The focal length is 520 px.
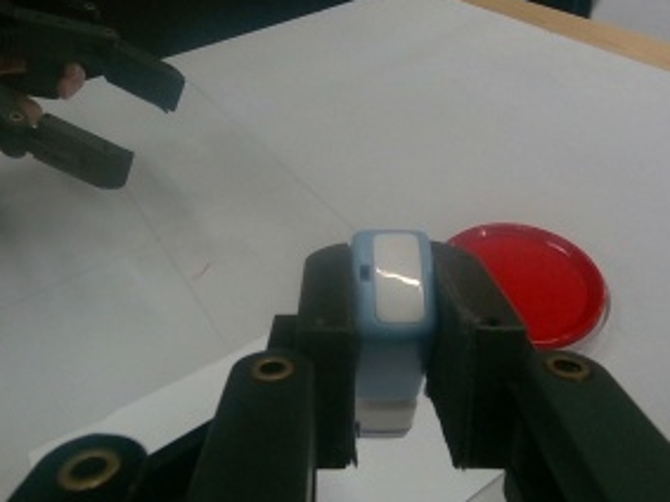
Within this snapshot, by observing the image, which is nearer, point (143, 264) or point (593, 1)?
point (143, 264)

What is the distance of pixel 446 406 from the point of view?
8.2cm

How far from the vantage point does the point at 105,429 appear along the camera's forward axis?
20.8 cm

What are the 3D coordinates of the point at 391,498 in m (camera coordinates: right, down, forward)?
(0.020, 0.087, 0.180)

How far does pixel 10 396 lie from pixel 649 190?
0.344 meters

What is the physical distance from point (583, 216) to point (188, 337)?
217mm

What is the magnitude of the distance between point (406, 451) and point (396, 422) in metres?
0.094

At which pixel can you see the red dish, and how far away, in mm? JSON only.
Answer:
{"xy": [529, 282], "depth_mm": 231}

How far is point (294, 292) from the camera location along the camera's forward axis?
256 millimetres

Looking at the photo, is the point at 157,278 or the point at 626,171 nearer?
the point at 157,278

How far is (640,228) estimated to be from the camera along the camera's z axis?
0.886 feet

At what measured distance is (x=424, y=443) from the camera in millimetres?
194

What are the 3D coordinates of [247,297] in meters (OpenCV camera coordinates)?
(-0.043, 0.023, 0.256)

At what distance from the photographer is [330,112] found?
0.385 meters

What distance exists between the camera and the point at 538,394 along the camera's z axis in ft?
0.216

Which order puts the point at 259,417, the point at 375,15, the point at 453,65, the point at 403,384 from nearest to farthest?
the point at 259,417
the point at 403,384
the point at 453,65
the point at 375,15

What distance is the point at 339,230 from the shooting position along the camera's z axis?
287 millimetres

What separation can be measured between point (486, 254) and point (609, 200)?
9.7cm
